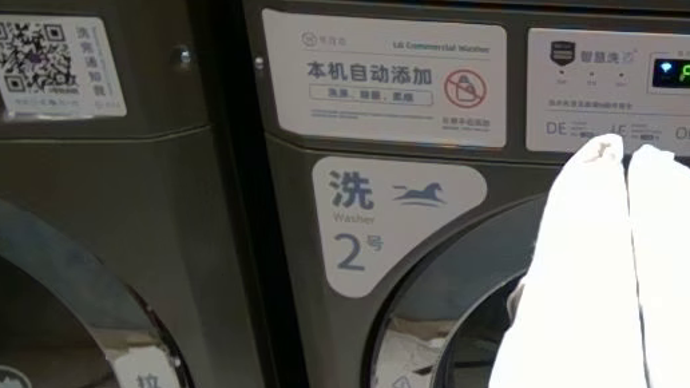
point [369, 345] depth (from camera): 87.9 cm
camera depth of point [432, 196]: 76.0 cm
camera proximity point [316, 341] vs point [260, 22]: Point [260, 22]
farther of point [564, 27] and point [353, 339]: Point [353, 339]
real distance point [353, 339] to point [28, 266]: 30.9 cm
